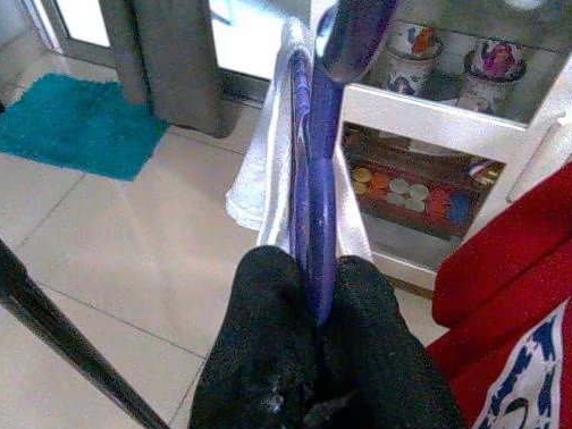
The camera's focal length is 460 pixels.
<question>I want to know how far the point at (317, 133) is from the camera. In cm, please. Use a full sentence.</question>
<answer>The camera sees the point at (317, 133) at a depth of 7.8 centimetres.</answer>
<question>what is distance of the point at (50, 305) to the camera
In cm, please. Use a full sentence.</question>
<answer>Measured from the camera, the point at (50, 305) is 28.6 centimetres away.</answer>
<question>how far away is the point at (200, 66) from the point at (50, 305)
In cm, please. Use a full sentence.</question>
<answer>The point at (50, 305) and the point at (200, 66) sit about 88.2 centimetres from each other.</answer>
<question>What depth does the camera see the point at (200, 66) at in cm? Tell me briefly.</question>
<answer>The point at (200, 66) sits 106.8 centimetres from the camera.</answer>
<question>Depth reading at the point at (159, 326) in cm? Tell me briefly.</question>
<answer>The scene depth at the point at (159, 326) is 95.7 centimetres.</answer>
